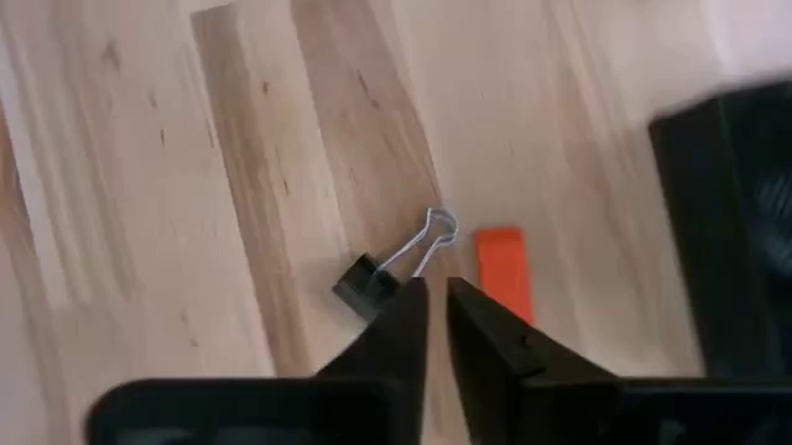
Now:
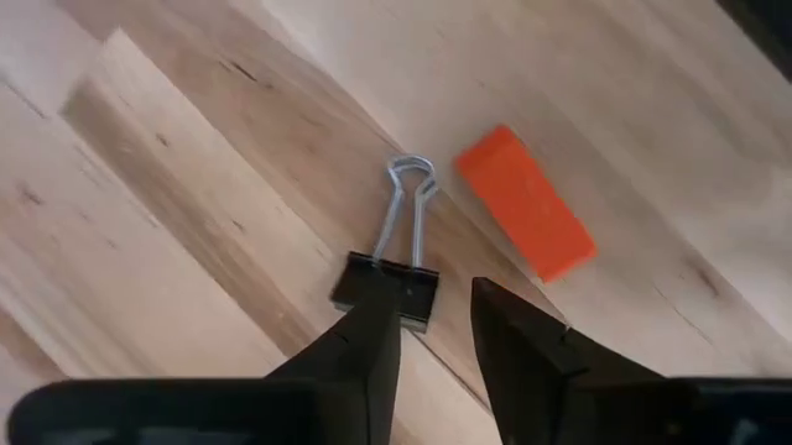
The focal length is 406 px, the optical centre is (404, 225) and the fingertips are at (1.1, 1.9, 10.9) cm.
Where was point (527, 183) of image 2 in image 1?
[516, 277]
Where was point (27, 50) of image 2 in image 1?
out of view
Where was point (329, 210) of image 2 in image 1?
[365, 214]
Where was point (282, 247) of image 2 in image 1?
[311, 222]
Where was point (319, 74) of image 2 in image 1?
[416, 118]
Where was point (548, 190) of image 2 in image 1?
[525, 287]
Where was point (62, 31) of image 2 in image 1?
out of view
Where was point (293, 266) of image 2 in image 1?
[311, 241]
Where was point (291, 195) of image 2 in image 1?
[343, 188]
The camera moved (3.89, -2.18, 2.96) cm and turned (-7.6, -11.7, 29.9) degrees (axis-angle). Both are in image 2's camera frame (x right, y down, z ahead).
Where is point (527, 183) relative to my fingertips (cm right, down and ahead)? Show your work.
Match in image 1: (516, 277)
Lens distortion: small
Corrected for the turn = (516, 277) rotated by (7.6, 11.7, -29.9) degrees = (607, 137)
Disparity in x = 607 - 527 = 80 px
Pixels from centre = 607 - 404 = 203 px
Depth = (focal length * move right - pixels from centre * move ahead) / disparity = (406 * 3.89 - 203 * 2.96) / 80 = (1579.34 - 600.88) / 80 = 978.46 / 80 = 12.2 cm
Right of the camera = (x - centre x) * depth / focal length = (527 - 404) * 12.2 / 406 = 3.7 cm
Down from the camera = (y - centre y) * depth / focal length = (183 - 225) * 12.2 / 406 = -1.3 cm
Offset = (right, down, depth) - fingertips = (3.7, -1.3, 12.2) - (1.1, 1.9, 10.9) = (2.6, -3.2, 1.3) cm
Is that point where the fingertips would close? no
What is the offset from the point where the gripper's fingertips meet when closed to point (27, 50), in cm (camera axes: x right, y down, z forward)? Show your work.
Match in image 1: out of view, so can't triangulate
Depth by eye ≈ 16.2 cm
Right of the camera ≈ -15.2 cm
Down from the camera ≈ -7.1 cm
Offset = (right, down, depth) - fingertips = (-15.2, -7.1, 16.2) - (1.1, 1.9, 10.9) = (-16.3, -9.0, 5.3) cm
Is that point where the fingertips would close? no
